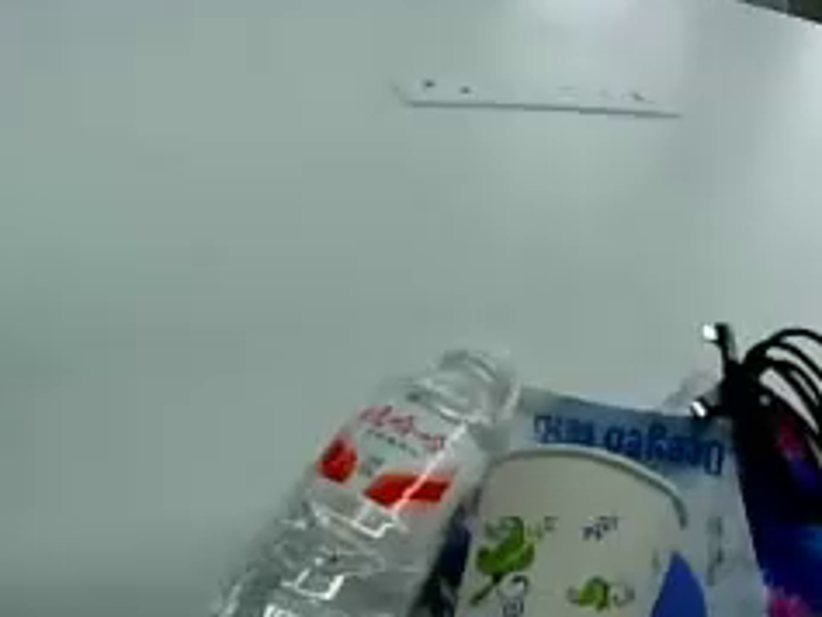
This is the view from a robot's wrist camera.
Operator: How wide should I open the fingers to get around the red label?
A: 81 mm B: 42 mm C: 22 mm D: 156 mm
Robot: B: 42 mm
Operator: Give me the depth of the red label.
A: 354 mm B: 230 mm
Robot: B: 230 mm
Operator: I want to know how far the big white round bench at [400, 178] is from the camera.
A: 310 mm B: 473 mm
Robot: B: 473 mm
